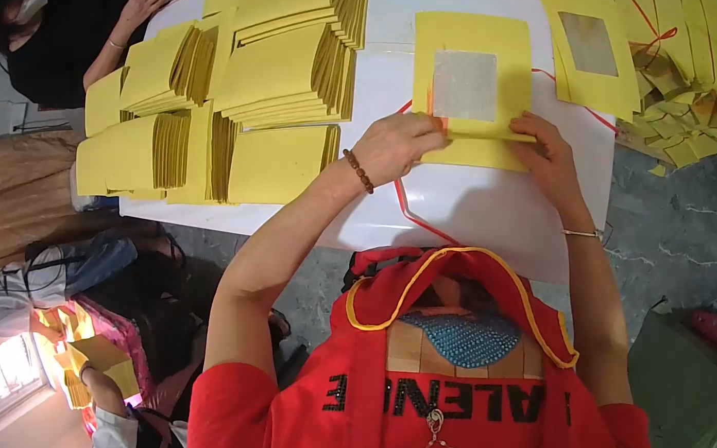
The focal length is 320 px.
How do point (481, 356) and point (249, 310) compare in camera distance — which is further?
point (249, 310)

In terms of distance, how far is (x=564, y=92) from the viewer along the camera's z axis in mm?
356

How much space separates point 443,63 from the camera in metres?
0.379

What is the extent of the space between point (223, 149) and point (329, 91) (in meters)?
0.206

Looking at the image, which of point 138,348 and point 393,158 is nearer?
point 393,158

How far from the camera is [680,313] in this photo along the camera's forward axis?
996 millimetres

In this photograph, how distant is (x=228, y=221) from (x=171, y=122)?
202 mm

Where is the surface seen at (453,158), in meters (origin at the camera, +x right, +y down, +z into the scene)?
(0.120, -0.087, 0.393)

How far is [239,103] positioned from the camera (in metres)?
0.388

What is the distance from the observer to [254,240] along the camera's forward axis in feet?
1.099

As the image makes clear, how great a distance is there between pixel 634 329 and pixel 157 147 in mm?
2013

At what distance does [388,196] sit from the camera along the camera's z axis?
1.628 feet

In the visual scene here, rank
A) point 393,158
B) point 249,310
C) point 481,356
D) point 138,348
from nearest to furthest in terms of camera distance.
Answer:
point 481,356, point 249,310, point 393,158, point 138,348

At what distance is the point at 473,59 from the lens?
36.6 centimetres

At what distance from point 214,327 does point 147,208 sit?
48.0cm

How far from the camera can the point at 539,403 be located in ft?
0.511

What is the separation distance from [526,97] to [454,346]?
1.119 feet

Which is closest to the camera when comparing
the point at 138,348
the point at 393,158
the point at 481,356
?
the point at 481,356

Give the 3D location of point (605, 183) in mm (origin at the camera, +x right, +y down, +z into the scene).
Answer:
(361, -73, 363)

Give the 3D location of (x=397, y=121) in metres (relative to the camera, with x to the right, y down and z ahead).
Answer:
(0.042, -0.115, 0.341)

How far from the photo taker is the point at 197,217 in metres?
0.549

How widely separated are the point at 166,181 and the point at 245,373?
0.342 metres
